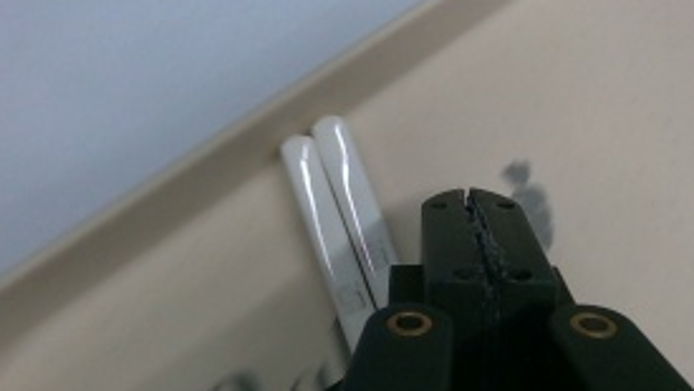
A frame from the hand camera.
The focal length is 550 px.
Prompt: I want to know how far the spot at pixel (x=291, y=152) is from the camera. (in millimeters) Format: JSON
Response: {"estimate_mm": 121}

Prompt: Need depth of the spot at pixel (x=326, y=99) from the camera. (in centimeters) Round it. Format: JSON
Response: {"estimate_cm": 12}

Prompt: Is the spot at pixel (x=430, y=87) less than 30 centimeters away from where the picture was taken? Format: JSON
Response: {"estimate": true}

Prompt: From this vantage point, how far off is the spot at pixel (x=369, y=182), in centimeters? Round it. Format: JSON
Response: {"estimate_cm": 12}

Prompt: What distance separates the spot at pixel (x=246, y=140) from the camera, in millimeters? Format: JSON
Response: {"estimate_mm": 116}

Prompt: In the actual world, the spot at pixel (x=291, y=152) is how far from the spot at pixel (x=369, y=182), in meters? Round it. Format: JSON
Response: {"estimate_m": 0.02}

